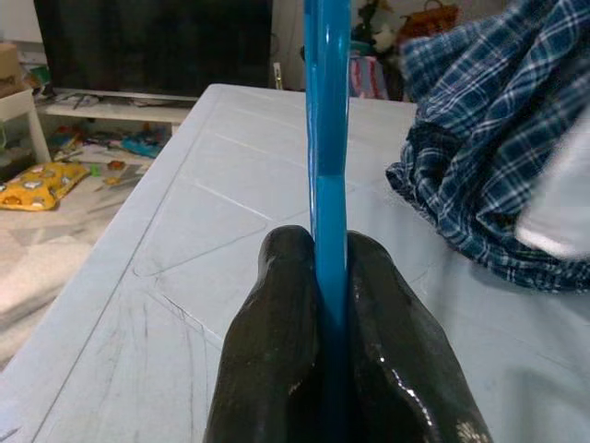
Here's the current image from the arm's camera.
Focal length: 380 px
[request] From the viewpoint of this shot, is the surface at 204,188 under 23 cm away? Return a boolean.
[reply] False
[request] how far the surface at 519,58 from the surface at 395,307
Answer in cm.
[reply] 21.4 cm.
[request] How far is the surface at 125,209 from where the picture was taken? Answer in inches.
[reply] 12.4 in.
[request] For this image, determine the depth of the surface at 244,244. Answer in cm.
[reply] 28.5 cm.
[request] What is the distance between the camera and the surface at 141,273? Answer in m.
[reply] 0.245 m.
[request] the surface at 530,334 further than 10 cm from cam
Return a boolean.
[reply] True
